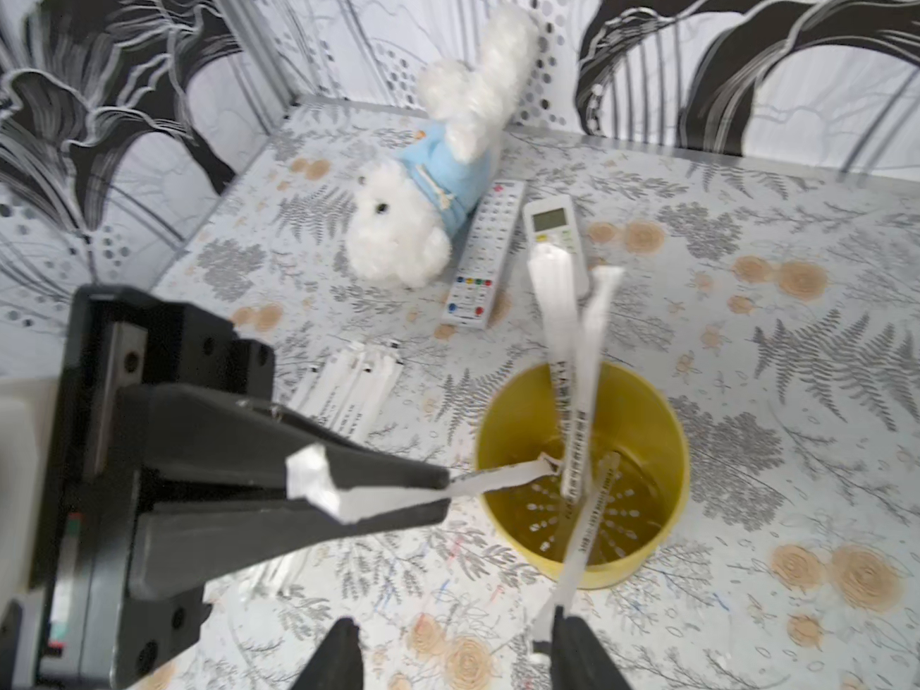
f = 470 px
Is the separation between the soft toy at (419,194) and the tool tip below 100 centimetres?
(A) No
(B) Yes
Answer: B
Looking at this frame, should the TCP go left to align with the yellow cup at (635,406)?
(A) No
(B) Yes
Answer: A
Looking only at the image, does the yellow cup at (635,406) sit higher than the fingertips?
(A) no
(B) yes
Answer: B
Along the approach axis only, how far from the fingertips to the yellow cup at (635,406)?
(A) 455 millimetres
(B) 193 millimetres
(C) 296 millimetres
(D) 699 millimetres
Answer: B
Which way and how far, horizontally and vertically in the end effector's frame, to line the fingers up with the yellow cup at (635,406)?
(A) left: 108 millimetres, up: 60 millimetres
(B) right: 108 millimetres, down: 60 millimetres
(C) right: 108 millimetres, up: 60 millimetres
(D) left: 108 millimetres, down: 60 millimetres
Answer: B
